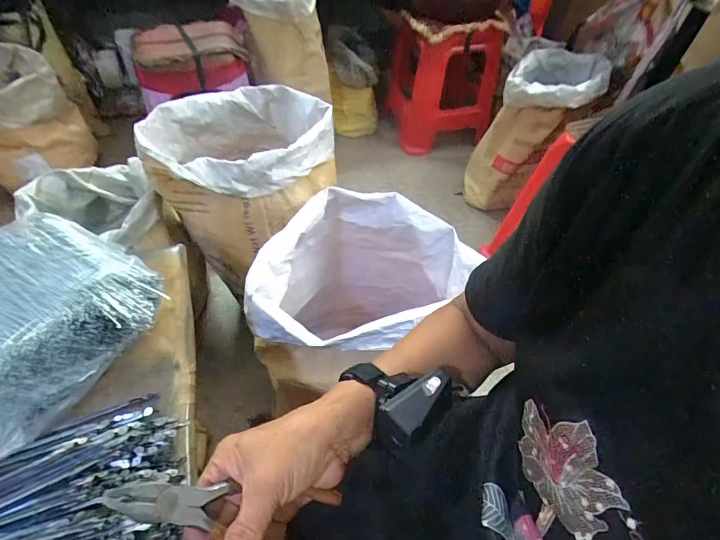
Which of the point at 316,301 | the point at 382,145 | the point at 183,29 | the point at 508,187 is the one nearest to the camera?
the point at 316,301

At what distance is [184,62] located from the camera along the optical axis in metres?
1.131

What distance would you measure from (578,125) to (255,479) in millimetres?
1212

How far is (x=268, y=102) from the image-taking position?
928 millimetres

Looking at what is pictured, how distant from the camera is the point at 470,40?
224.0 cm

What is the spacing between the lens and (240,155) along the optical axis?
1.056 metres

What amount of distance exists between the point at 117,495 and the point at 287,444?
0.102m

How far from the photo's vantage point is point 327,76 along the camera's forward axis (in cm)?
202.9

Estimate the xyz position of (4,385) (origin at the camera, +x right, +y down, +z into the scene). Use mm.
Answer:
(-307, 100, 347)

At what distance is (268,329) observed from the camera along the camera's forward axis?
1.914 ft

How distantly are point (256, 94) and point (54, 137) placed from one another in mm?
897

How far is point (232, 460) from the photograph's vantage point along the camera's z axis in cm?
27.3

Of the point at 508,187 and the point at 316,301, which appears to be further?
the point at 508,187

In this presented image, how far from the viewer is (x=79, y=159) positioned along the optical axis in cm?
144.9

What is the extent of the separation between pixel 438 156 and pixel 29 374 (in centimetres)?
199.3

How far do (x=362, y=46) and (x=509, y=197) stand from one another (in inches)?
43.92

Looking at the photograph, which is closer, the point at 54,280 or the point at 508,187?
the point at 54,280

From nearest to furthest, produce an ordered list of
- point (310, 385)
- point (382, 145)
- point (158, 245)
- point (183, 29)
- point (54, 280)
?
point (54, 280)
point (310, 385)
point (158, 245)
point (183, 29)
point (382, 145)

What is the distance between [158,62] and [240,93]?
418 millimetres

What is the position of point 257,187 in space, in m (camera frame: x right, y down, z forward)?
(-0.190, -0.153, 0.742)

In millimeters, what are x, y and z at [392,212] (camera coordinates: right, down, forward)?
(60, -107, 744)

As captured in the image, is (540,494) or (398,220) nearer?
(540,494)

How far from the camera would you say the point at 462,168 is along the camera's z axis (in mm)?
2154
